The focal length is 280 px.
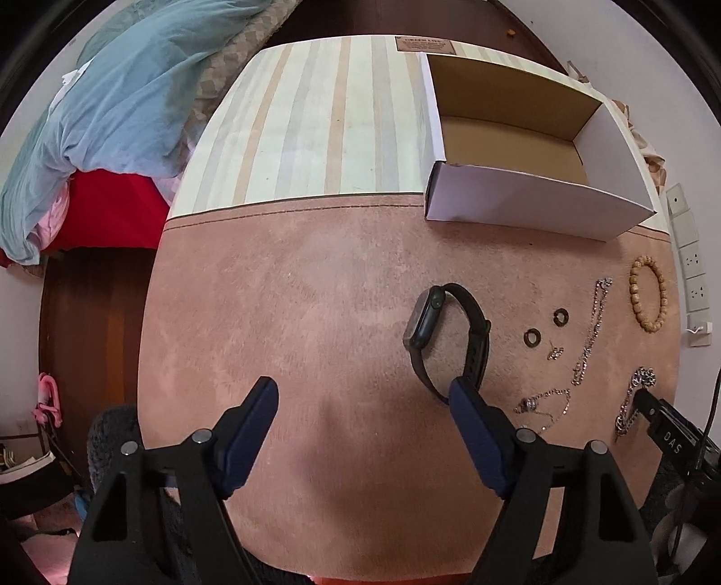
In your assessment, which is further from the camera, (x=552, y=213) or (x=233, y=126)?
(x=233, y=126)

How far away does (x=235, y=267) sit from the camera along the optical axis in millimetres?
198

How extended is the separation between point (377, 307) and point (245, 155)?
0.189m

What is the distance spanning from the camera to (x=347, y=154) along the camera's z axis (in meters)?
0.205

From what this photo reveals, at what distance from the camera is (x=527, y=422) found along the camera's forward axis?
16.1 centimetres

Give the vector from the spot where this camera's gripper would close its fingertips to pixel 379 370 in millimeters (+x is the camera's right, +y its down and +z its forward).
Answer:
(11, 8, 47)

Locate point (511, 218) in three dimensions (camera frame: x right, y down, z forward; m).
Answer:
(0.106, -0.062, 0.169)

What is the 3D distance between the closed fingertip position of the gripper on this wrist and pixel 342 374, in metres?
0.051

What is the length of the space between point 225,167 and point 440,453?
301mm

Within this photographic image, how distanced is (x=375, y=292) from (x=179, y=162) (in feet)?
1.057

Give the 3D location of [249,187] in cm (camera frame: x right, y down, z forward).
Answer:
(-9.7, -10.1, 20.9)

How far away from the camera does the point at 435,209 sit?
172 millimetres

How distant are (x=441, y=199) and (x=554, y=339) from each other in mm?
131

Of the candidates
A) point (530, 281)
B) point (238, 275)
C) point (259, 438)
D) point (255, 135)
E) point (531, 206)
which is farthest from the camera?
point (255, 135)

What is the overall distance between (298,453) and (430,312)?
0.133 metres

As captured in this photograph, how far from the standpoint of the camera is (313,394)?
17.8 centimetres

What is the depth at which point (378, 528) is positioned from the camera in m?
0.158

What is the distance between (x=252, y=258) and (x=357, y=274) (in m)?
0.083

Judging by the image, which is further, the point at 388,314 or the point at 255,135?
the point at 255,135

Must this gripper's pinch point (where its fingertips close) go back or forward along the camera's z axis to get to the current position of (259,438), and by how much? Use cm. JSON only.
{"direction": "back", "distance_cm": 4.4}

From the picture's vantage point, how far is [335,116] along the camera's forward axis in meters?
0.214

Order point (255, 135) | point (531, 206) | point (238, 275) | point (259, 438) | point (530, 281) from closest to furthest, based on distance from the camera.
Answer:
1. point (259, 438)
2. point (531, 206)
3. point (530, 281)
4. point (238, 275)
5. point (255, 135)

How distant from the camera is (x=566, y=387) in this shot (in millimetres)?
161

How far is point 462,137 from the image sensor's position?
0.196 metres

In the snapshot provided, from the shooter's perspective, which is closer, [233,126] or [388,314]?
[388,314]

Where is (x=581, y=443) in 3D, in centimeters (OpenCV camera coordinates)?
(18.0, 11.3, 15.1)

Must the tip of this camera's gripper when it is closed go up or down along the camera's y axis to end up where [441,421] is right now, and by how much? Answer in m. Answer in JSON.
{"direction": "down", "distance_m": 0.043}
